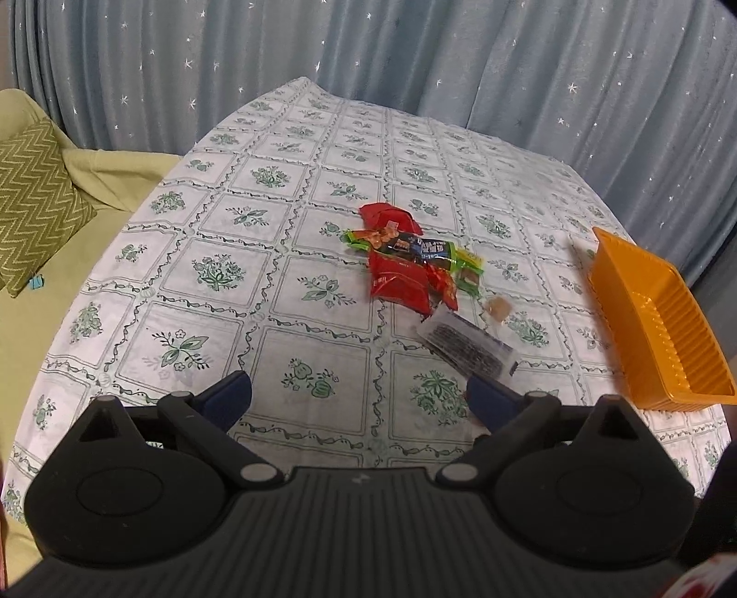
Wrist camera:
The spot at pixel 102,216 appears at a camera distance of 31 in.
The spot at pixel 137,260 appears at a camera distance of 11 in.
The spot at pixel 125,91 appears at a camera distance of 28 in.
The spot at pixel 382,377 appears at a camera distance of 10 in.
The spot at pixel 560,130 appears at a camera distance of 29 in.
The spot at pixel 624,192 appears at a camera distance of 33 in.
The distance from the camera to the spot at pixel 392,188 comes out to 17 in.
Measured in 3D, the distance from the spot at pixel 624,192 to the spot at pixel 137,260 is 49 in.
